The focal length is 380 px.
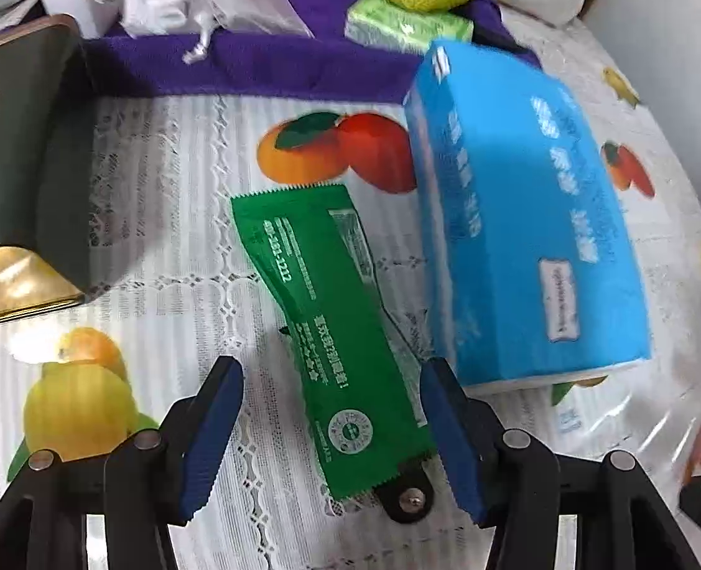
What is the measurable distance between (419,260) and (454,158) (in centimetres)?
5.1

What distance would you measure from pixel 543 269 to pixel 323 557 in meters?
0.131

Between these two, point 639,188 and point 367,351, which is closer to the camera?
point 367,351

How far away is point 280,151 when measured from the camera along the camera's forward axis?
0.565 ft

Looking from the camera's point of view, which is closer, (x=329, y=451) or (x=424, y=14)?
(x=329, y=451)

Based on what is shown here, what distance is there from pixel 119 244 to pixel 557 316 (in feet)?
0.555

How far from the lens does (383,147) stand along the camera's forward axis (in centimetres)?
18.9

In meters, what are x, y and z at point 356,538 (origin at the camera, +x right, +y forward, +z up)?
(0.003, 0.124, -0.098)

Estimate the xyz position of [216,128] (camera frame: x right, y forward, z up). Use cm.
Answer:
(-6.5, 16.8, 7.6)

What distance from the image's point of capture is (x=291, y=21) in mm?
184

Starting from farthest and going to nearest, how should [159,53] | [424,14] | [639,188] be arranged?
[639,188] > [424,14] > [159,53]

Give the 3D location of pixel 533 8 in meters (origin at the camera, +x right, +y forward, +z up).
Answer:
(0.209, 0.305, 0.301)

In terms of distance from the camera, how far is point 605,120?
271 millimetres

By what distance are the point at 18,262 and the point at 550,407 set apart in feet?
0.730

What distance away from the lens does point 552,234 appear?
0.120 meters

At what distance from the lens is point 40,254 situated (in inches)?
3.41

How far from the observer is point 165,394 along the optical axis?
0.416ft

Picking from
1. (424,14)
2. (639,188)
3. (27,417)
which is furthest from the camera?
(639,188)

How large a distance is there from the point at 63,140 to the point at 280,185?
0.321 feet

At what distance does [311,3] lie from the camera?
0.707 ft

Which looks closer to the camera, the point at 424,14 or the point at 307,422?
the point at 307,422

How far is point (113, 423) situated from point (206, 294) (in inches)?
2.53

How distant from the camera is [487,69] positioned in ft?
0.474
